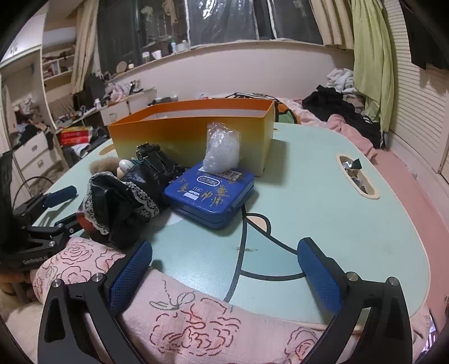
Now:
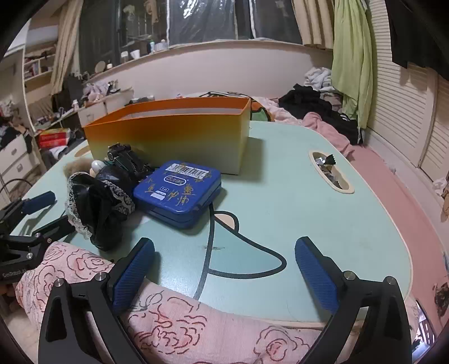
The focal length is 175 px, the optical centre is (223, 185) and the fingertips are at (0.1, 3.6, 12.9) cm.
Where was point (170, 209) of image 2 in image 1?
[204, 210]
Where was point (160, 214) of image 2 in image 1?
[193, 214]
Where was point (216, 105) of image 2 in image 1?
[242, 106]
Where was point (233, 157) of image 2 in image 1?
[257, 159]
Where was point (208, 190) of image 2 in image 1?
[241, 191]
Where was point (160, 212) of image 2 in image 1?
[194, 212]
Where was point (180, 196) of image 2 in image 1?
[214, 196]
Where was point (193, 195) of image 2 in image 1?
[227, 196]
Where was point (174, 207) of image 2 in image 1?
[207, 207]
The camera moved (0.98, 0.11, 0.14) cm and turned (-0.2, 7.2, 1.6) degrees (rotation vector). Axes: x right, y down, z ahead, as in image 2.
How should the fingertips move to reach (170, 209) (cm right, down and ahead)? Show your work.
Same point in image 1: (204, 210)
Lens distortion: too large to triangulate
Depth ≈ 13.1 cm
Right of the camera ≈ -4.2 cm
Down from the camera ≈ 1.9 cm
Offset = (right, down, depth) - fingertips = (-4.2, 1.9, 13.1) - (0.1, 3.6, 12.9) = (-4.3, -1.7, 0.2) cm
Would closing now pinch that exact spot? maybe
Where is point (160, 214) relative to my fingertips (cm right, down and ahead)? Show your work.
Same point in image 1: (193, 214)
Lens distortion: too large to triangulate
Depth ≈ 14.0 cm
Right of the camera ≈ -5.4 cm
Down from the camera ≈ 2.5 cm
Offset = (right, down, depth) - fingertips = (-5.4, 2.5, 14.0) - (0.1, 3.6, 12.9) = (-5.5, -1.1, 1.1) cm
Would closing now pinch that exact spot? no
